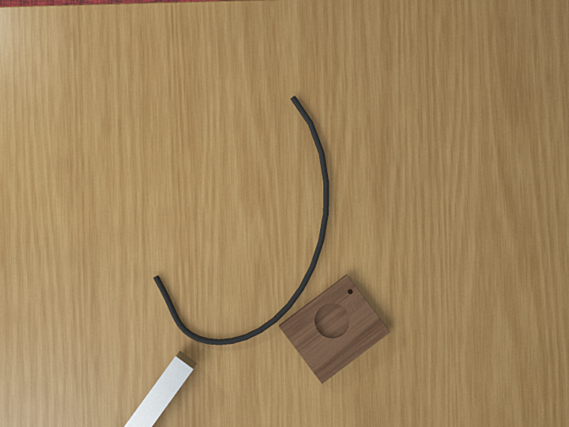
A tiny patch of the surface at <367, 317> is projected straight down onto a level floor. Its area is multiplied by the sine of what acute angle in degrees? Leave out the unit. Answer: 90
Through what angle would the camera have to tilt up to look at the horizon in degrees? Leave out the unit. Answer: 89
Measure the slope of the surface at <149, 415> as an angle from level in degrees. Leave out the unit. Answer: 0
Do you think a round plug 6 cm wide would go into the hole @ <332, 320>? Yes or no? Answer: No.
